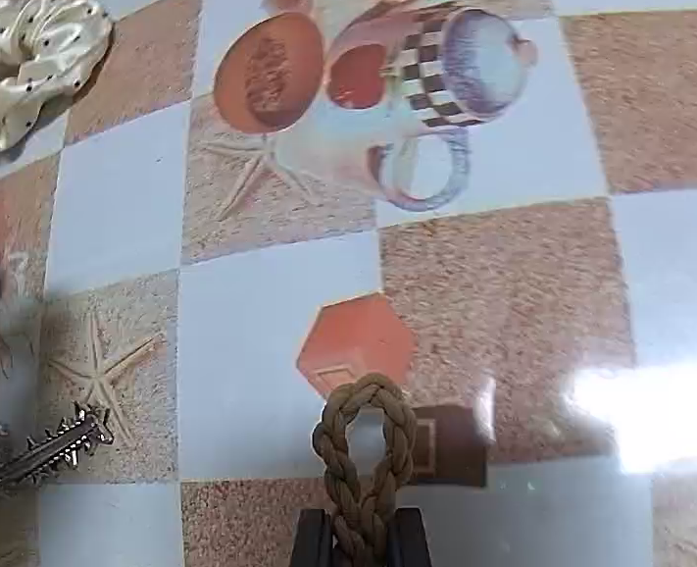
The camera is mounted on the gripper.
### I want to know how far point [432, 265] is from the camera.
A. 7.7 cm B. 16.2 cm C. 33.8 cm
B

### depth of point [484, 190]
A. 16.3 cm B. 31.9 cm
A

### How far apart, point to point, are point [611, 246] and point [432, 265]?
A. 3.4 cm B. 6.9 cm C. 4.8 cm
C

